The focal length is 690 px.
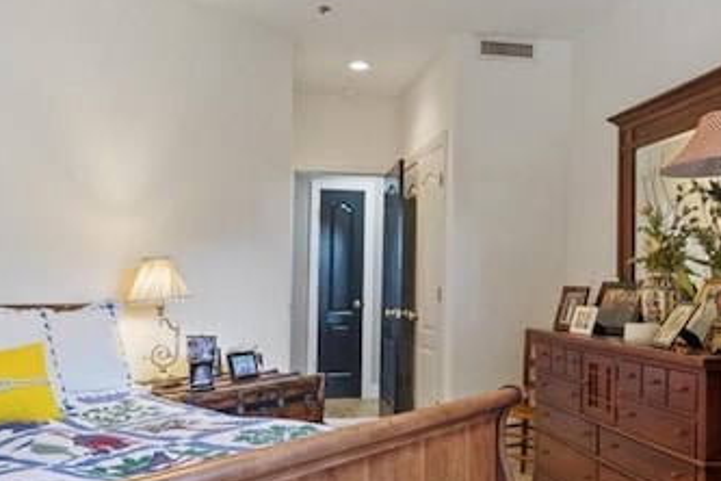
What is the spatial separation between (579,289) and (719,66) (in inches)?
58.2

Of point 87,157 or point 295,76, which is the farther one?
point 295,76

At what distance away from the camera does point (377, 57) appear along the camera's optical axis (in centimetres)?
514

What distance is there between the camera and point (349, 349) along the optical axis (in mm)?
6757

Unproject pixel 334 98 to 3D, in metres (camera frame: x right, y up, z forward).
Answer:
(-0.22, 1.21, 6.15)

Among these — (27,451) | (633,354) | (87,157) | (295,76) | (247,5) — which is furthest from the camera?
(295,76)

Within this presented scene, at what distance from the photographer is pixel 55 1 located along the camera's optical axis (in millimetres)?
3420

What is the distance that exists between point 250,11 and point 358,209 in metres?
2.87

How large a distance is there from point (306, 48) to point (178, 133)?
1363 mm

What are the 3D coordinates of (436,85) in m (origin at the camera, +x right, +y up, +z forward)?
(0.54, 1.09, 5.05)

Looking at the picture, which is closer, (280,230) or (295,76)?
(280,230)

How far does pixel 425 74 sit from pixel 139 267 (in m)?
2.77

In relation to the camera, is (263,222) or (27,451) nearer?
(27,451)

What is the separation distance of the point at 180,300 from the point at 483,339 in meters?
1.95

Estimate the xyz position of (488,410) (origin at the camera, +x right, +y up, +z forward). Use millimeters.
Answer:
(378, -505, 2020)

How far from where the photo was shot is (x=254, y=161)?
4.38 metres

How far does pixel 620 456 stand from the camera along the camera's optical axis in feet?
9.37

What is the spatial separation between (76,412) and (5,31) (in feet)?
5.88

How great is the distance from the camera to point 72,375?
2828 mm

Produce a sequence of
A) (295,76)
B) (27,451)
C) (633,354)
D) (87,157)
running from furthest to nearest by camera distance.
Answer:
1. (295,76)
2. (87,157)
3. (633,354)
4. (27,451)

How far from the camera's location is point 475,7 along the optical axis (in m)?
4.17

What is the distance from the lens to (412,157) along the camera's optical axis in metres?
5.66

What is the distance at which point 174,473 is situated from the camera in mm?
1152
